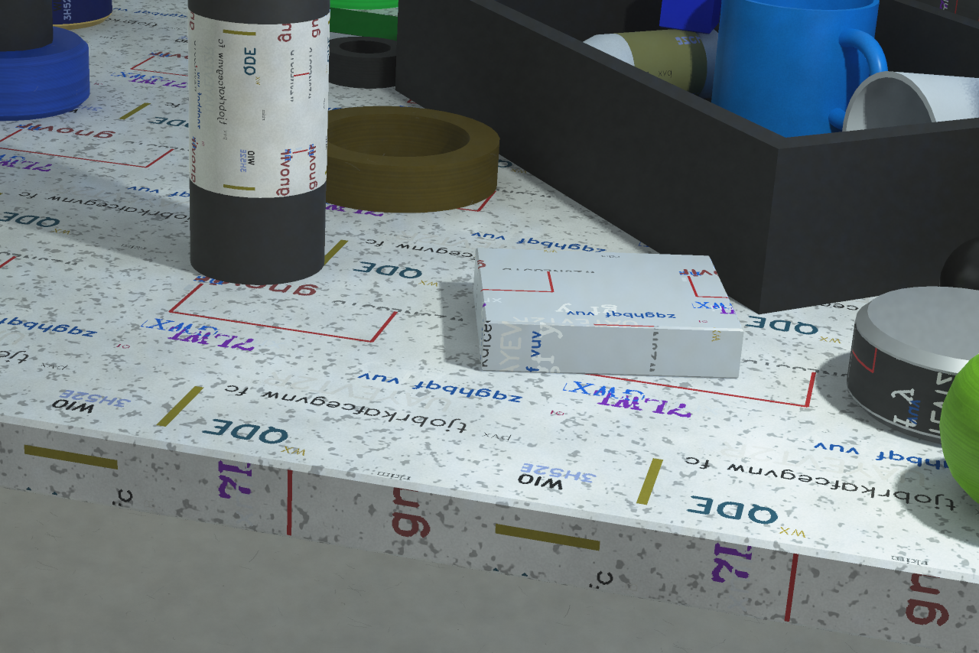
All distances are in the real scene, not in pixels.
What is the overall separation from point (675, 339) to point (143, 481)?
0.701 ft

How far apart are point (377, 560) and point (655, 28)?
100.0 centimetres

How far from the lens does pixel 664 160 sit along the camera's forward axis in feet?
2.763

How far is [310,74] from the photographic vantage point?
76.7 centimetres

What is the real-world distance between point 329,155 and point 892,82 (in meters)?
0.283

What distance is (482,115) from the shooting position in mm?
1001

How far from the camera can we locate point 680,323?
0.718 metres

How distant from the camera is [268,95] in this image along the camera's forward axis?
0.759m

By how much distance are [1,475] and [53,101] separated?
38.5cm

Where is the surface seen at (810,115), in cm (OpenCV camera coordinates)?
(17.8, -11.7, 100.8)

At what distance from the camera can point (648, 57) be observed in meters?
1.060

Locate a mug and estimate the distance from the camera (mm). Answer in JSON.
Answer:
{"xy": [795, 61], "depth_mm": 996}

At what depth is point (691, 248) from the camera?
83.2 centimetres

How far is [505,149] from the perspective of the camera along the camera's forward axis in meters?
0.982

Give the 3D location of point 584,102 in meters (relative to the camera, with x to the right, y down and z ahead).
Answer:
(0.047, -0.111, 0.900)

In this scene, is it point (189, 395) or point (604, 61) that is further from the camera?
point (604, 61)

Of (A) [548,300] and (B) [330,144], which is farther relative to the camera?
(B) [330,144]
